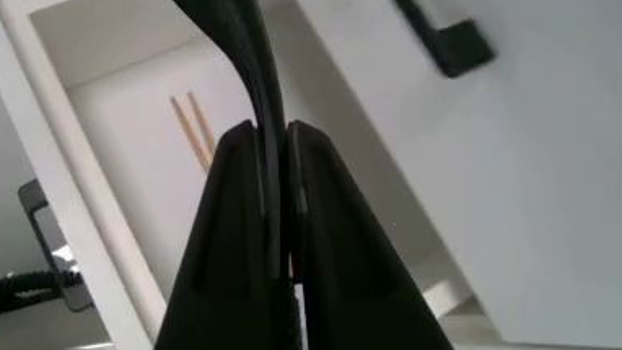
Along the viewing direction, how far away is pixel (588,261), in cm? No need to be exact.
26 cm
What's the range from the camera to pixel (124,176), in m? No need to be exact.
0.46 m
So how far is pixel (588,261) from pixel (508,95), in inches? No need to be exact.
3 in
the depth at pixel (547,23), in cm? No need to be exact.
22 cm
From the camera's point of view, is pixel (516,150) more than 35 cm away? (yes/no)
No
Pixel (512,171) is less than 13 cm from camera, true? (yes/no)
No
